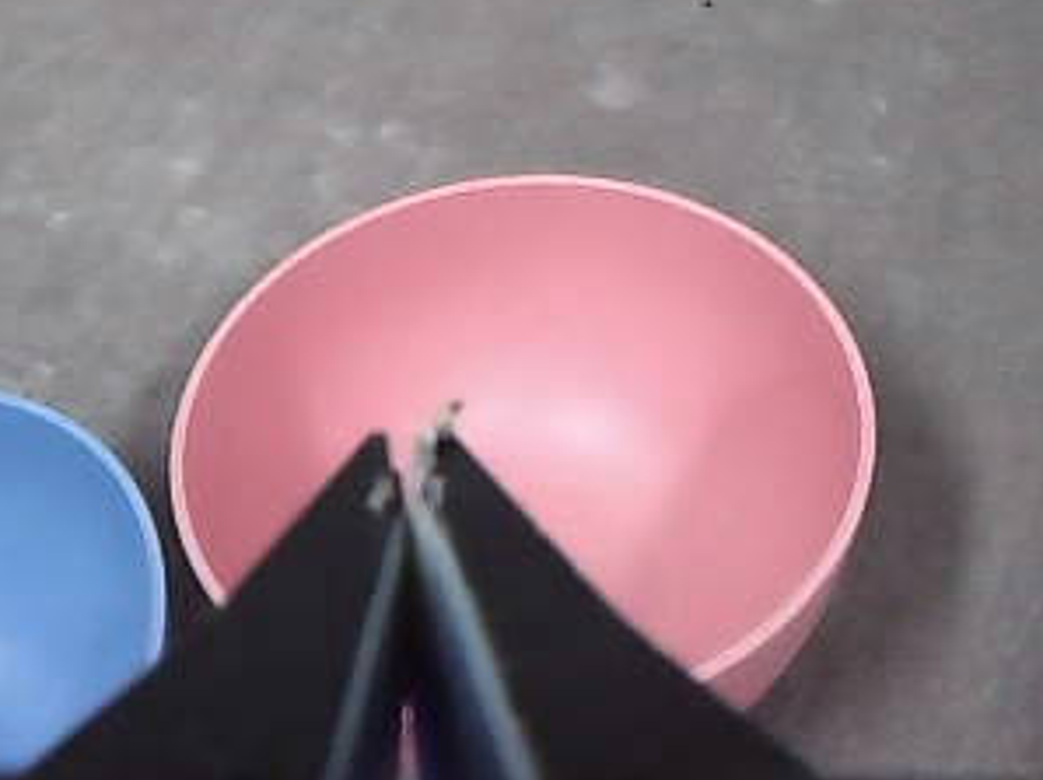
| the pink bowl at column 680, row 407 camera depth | 39.3 cm |
